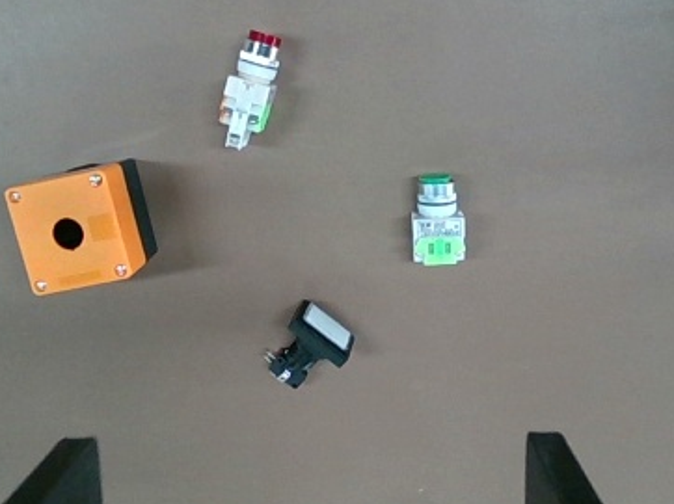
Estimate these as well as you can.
In the gripper's forward direction, the gap from the tips to the orange box at (82, 222) measures 32 centimeters.
The gripper is lined up with the orange box at (82, 222) once it moves 18 centimeters left and 1 centimeter up.
